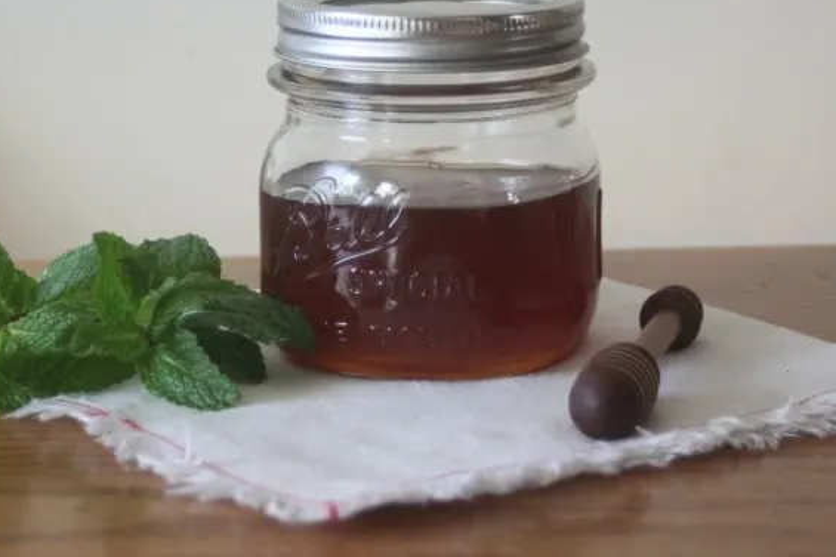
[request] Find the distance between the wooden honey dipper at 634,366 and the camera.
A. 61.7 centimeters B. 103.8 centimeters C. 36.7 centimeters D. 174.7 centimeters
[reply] A
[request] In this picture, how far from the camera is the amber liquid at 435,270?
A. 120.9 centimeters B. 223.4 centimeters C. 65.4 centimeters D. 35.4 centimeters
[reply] C
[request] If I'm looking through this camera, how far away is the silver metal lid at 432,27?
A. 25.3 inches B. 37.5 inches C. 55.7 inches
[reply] A
